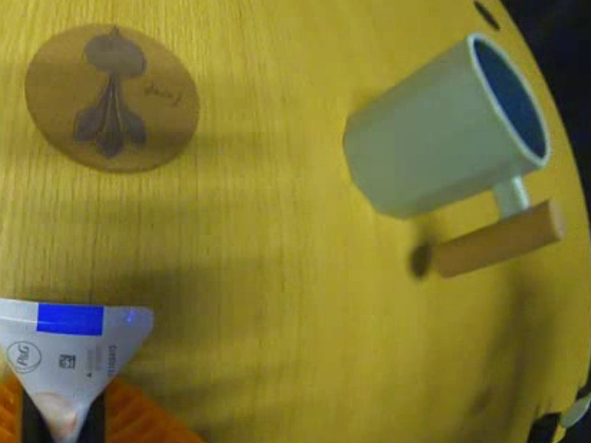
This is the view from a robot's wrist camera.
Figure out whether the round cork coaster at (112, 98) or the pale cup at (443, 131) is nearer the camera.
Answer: The round cork coaster is closest.
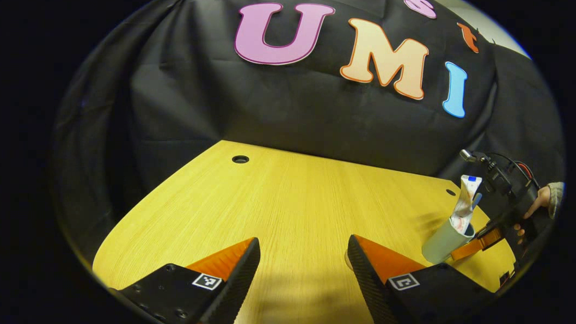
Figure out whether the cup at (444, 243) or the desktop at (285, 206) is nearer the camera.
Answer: The cup is closest.
